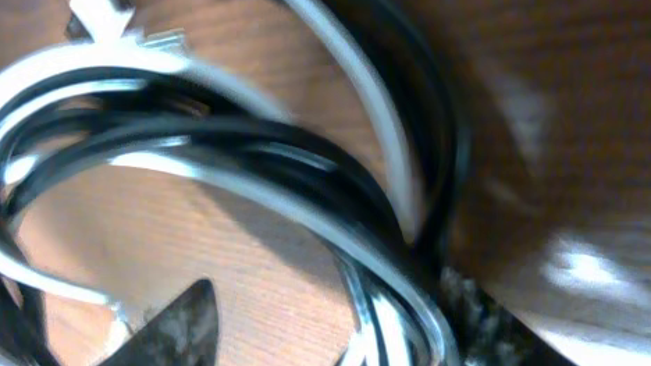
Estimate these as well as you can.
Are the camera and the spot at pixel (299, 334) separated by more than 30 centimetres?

Nope

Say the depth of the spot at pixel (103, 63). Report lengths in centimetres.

Roughly 8.7 centimetres.

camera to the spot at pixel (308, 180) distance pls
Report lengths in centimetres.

It's roughly 7.9 centimetres from the lens.

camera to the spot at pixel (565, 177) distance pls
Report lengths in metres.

Somewhere near 0.068 metres.

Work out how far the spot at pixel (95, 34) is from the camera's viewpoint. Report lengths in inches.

It's 4.3 inches away.

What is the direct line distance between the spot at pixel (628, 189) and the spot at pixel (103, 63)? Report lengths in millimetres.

Just about 93 millimetres.

